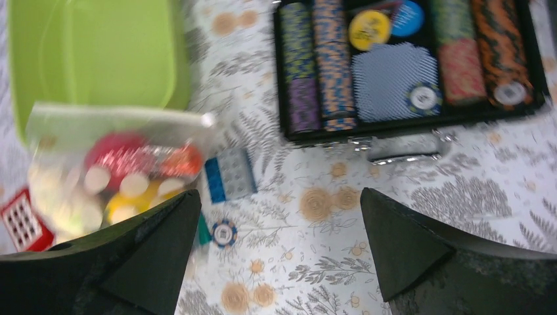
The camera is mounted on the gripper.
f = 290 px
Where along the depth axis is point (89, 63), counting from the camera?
I'd say 50.1 cm.
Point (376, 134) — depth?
Around 33.7 cm.
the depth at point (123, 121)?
Maybe 34.8 cm.
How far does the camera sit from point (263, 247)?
I'd say 39.0 cm.
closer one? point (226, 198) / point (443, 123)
Point (443, 123).
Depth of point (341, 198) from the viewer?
I'd estimate 37.3 cm.
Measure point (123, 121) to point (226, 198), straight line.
Best guess: 15.9 cm.
